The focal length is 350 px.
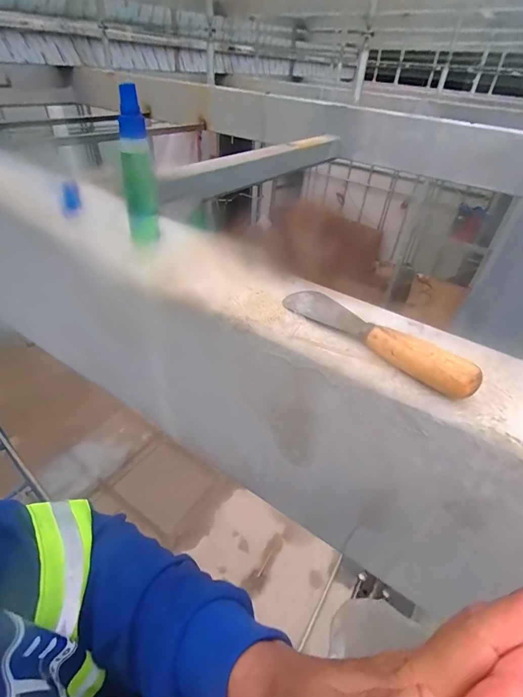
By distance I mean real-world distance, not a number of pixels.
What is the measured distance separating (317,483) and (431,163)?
2.076 meters

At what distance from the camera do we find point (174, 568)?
270mm

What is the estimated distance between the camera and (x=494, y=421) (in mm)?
215

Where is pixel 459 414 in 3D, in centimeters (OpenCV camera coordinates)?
(12.3, 4.1, 21.9)

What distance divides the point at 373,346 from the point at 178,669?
0.785 feet

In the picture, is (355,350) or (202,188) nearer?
(355,350)

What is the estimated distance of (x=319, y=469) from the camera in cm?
31.5

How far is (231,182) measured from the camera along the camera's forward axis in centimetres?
144.2

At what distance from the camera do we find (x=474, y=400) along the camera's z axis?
0.227m

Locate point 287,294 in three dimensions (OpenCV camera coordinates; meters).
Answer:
(0.023, -0.048, 0.314)

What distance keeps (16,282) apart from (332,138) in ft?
6.031

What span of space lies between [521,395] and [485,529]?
0.312 feet

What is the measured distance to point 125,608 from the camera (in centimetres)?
25.4

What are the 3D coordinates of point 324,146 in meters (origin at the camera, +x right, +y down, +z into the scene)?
(0.320, -1.019, 1.774)

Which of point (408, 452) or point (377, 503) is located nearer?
point (408, 452)

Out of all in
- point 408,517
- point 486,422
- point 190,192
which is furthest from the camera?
point 190,192

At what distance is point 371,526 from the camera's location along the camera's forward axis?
1.037ft

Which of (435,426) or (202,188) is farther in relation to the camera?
(202,188)

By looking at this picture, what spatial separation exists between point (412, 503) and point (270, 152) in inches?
63.25

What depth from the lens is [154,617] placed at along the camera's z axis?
239 millimetres

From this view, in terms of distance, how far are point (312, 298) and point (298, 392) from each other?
0.083 m

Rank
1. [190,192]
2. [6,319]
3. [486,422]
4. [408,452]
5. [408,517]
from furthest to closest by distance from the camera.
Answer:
1. [190,192]
2. [6,319]
3. [408,517]
4. [408,452]
5. [486,422]

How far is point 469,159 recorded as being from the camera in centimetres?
176.1
